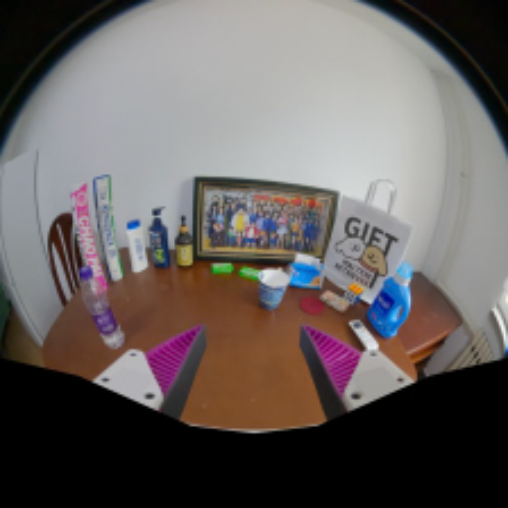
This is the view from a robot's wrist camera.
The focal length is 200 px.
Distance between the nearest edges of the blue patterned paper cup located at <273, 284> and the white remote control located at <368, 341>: 9.1 inches
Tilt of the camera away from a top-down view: 62 deg
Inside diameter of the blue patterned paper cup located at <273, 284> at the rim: 3.4 inches
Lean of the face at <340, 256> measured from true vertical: 2 deg
